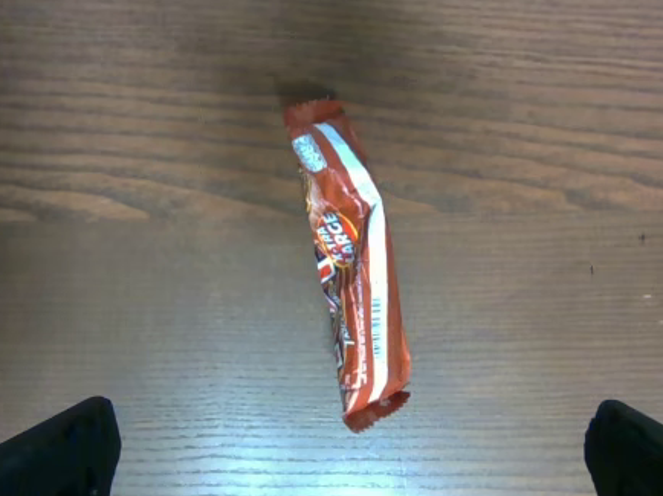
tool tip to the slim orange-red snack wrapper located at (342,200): 17.2 cm
